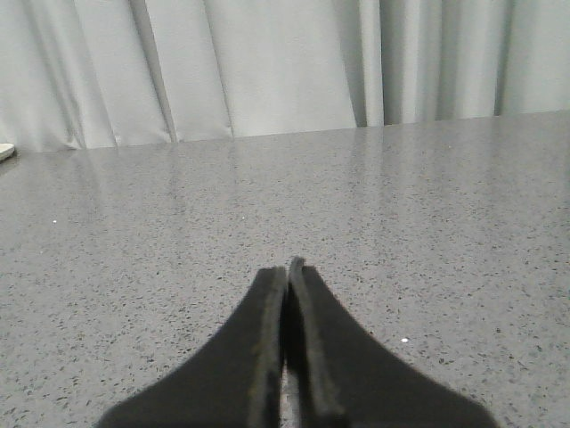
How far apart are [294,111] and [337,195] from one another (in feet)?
0.881

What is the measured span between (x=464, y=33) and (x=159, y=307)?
594 millimetres

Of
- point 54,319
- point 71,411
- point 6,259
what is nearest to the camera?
point 71,411

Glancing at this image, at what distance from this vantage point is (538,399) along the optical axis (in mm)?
192

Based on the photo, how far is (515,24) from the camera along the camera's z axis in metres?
0.664

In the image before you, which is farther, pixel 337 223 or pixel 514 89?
pixel 514 89

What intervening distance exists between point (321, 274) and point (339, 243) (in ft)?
0.146

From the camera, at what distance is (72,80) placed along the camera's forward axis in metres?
0.635

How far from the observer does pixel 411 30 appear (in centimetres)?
64.3

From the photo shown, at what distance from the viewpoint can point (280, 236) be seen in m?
0.356

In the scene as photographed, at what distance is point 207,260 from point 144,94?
393mm

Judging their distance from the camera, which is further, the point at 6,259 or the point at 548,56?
the point at 548,56

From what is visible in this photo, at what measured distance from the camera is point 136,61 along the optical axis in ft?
2.030

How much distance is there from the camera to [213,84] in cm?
63.9

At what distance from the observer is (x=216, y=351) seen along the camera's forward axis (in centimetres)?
7.5

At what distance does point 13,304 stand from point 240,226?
174 mm

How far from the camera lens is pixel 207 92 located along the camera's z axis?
0.641 metres

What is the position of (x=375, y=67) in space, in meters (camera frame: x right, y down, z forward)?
(0.133, -0.188, 0.651)

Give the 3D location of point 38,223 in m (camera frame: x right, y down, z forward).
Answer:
(-0.239, 0.028, 0.425)

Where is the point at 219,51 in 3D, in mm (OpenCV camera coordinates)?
(-96, -208, 638)

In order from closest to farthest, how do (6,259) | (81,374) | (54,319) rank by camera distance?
(81,374) < (54,319) < (6,259)

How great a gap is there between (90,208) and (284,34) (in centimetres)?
35.4

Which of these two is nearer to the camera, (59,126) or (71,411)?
(71,411)
